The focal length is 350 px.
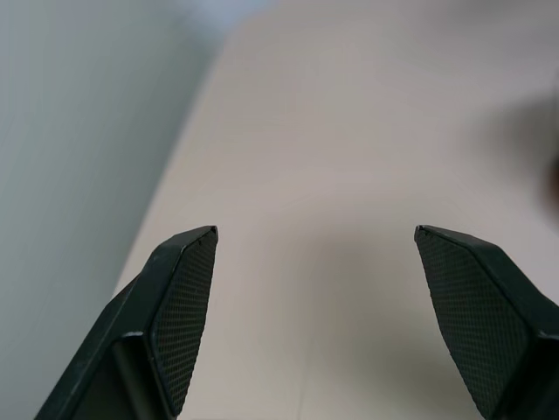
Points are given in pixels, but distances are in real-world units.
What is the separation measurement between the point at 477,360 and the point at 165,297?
0.066 meters

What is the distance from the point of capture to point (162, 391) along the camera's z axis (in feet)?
0.208

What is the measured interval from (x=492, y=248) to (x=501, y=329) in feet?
0.058

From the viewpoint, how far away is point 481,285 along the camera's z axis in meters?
0.070

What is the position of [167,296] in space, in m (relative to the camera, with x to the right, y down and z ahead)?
(-0.021, 0.016, 0.064)

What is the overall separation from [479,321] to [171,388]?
64 millimetres

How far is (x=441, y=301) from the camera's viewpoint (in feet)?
0.294

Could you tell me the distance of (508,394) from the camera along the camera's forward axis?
63mm

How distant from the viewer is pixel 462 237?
0.270 feet

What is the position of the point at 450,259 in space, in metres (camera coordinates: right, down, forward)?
(0.041, 0.012, 0.083)

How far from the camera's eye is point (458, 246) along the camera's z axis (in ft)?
0.259

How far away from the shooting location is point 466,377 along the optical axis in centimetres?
7.6

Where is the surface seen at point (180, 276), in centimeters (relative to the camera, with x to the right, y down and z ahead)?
(-2.0, 1.3, 7.1)

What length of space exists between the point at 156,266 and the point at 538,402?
75 mm

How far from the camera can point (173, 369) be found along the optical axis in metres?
0.067

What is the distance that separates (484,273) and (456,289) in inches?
0.52

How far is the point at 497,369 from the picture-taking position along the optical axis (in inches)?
2.58
